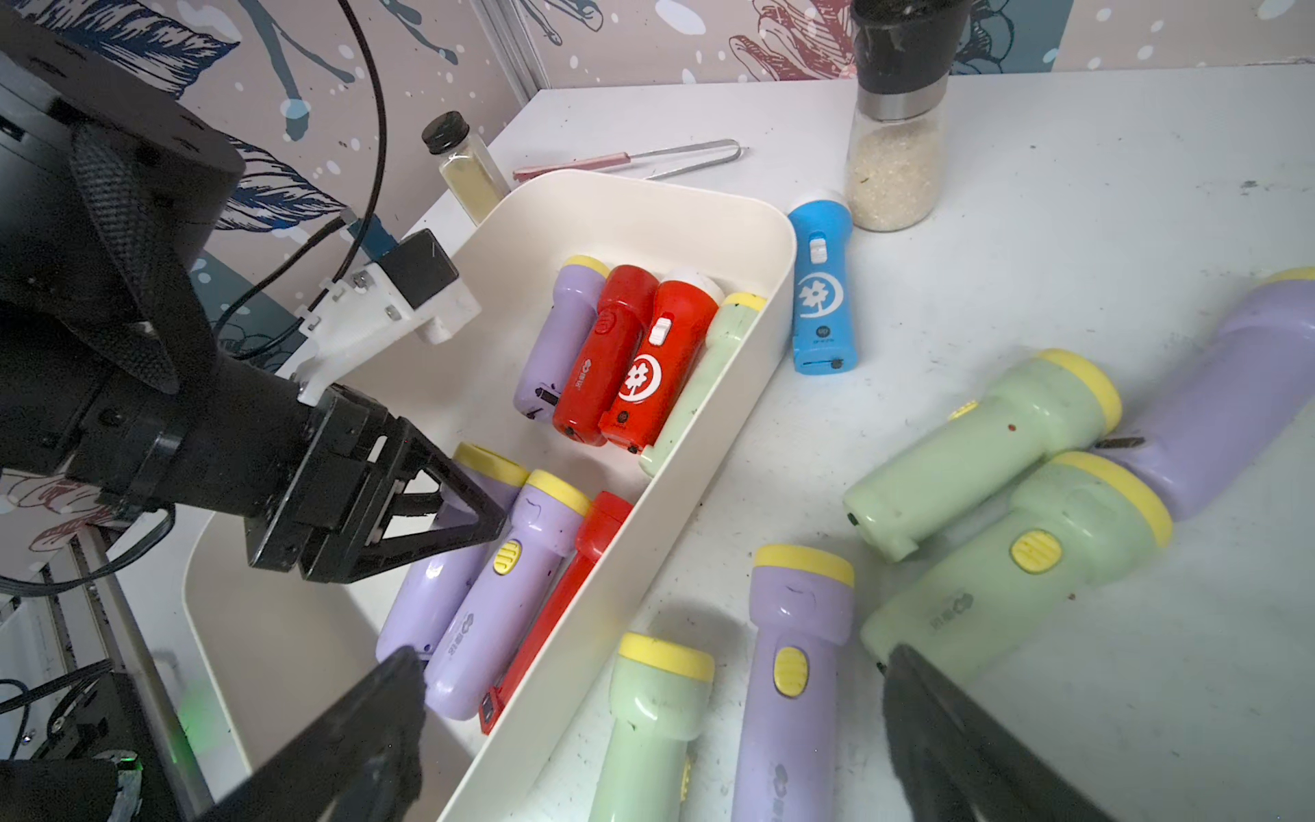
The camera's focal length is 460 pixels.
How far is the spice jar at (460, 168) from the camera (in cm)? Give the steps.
Actual size ≈ 4.8 cm
Edge pixels: (444, 178), (488, 153)
Apparent size = √((488 - 444)² + (178 - 153)²) = 51 px
Distance = focal length × actual size / apparent size = 460 × 4.8 / 51 = 43.3 cm
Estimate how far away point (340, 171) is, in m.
0.56
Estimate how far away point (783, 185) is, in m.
0.40
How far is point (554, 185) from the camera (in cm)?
37.4
